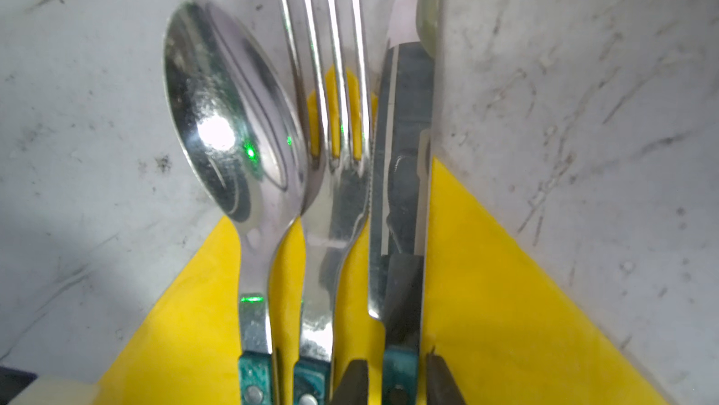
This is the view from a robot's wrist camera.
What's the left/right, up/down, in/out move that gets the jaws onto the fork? Approximately 17 millimeters left, 45 millimeters up and 26 millimeters forward.
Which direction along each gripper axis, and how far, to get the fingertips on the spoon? Should be 41 millimeters left, 70 millimeters up and 20 millimeters forward.
